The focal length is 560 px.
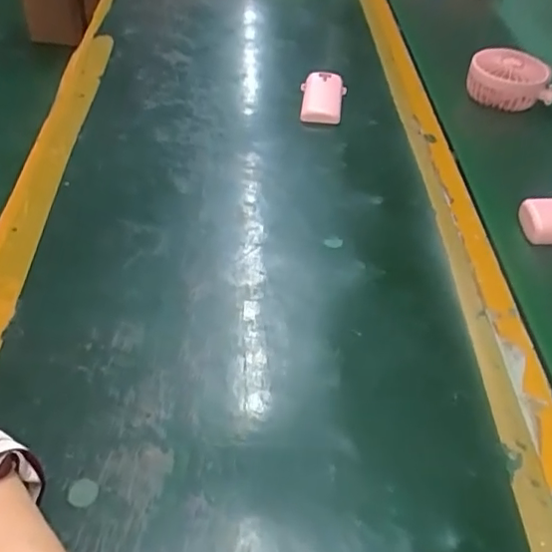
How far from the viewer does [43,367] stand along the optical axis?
397 mm

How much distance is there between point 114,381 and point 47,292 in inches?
4.56

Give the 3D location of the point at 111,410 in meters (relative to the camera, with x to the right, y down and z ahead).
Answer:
(-0.109, 0.089, 0.374)

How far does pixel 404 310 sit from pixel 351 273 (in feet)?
0.182

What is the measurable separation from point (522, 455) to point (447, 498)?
0.061 m

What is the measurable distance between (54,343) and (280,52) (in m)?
0.499

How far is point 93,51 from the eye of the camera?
75.0cm

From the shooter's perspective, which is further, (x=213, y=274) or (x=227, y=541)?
(x=213, y=274)

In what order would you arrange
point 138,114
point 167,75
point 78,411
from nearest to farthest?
point 78,411
point 138,114
point 167,75

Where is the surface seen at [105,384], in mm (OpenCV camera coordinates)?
(-118, 75, 389)

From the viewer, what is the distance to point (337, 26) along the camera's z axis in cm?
84.1

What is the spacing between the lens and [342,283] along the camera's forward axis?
18.15 inches

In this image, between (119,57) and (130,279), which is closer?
(130,279)

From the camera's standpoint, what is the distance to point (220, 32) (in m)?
0.783

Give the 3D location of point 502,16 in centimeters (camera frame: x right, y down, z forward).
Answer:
(40.8, -46.7, 101.6)

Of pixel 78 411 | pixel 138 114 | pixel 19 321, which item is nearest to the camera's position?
pixel 78 411

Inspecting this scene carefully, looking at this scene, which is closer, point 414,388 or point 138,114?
point 414,388

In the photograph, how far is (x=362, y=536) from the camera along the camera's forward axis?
12.64 inches

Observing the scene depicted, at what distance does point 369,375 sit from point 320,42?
22.34 inches

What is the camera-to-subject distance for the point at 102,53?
28.70 inches

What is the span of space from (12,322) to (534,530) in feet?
1.236

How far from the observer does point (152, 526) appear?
323 millimetres

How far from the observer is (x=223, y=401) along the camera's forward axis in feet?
1.254
